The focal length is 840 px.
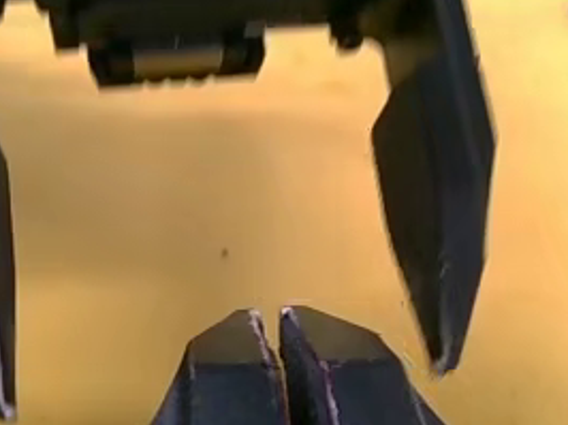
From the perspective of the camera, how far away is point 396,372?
7.6 cm

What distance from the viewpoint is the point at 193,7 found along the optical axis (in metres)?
0.163

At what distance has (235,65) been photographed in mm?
186

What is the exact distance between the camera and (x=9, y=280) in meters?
0.133

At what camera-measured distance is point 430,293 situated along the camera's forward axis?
0.455ft

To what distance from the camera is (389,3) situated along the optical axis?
163mm

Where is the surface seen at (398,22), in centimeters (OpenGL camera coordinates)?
(2.1, 3.6, -16.4)

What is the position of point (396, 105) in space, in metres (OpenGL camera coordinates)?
(0.020, 0.019, -0.155)

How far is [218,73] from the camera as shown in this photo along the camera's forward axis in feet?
0.619

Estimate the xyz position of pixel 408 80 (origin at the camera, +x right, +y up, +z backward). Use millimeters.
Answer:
(22, 23, -152)

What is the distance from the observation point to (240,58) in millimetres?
184

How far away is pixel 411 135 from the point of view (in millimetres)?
150
